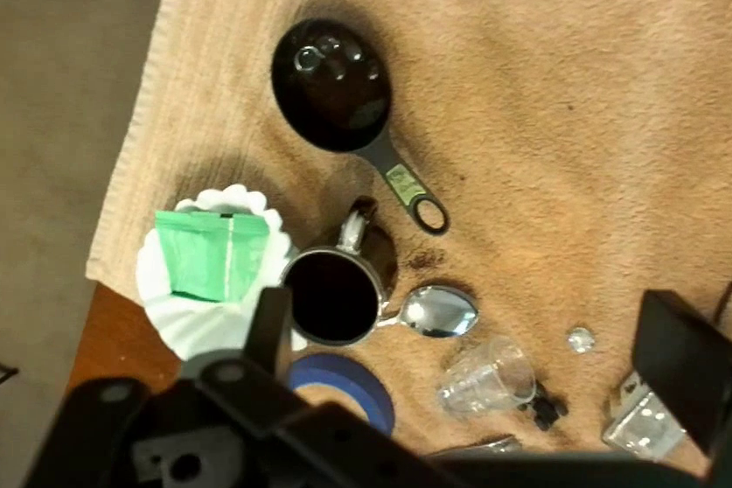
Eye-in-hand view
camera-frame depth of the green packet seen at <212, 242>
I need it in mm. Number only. 500
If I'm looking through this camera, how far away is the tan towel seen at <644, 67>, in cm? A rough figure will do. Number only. 41
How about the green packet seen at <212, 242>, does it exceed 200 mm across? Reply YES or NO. NO.
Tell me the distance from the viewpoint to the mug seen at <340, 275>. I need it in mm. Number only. 471
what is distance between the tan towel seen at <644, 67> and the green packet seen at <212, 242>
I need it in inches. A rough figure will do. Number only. 13
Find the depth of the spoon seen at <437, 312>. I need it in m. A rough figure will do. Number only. 0.48
